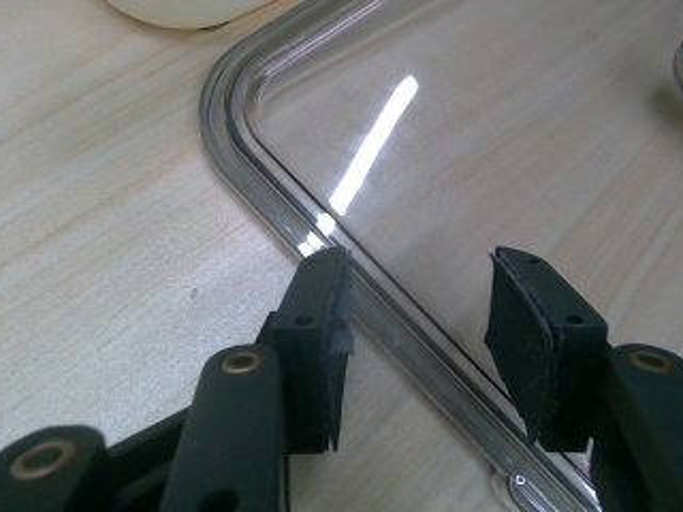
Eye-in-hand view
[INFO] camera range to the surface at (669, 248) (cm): 13.9
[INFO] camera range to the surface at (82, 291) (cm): 10.4
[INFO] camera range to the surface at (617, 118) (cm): 15.8
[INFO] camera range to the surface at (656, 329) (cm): 12.7
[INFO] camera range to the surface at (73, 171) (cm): 11.4
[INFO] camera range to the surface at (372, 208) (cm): 12.5
